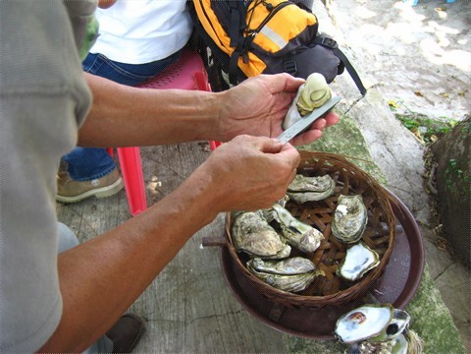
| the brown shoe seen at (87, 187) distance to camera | 1.87 m |
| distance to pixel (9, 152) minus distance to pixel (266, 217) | -0.68 m |
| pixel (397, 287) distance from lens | 1.44 m |
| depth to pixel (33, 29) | 0.81 m |
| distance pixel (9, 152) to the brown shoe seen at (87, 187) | 1.06 m |
